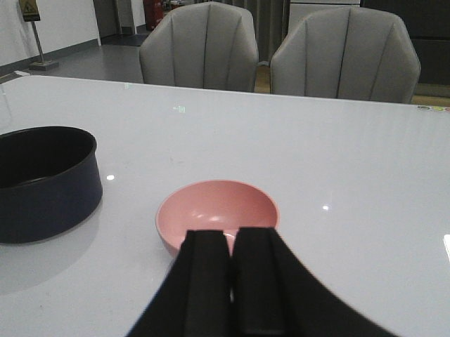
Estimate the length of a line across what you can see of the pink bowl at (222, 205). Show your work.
True span ≈ 13.4 cm
Edges: (156, 220), (277, 211)
Span in the image = √((277 − 156)² + (220 − 211)²) = 121 px
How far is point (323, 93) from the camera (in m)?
1.294
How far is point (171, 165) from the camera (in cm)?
58.8
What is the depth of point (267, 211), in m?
0.405
